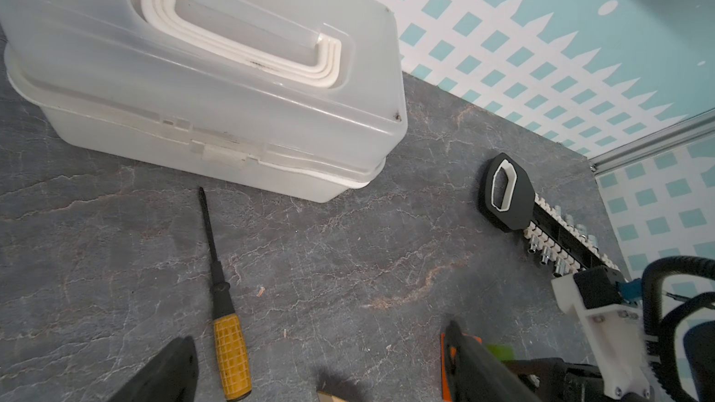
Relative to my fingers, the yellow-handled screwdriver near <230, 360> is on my left.
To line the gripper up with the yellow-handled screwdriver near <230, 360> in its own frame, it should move 6.3cm to the left and 12.1cm down.
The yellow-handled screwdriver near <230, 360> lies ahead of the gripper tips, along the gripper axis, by 8.5cm.
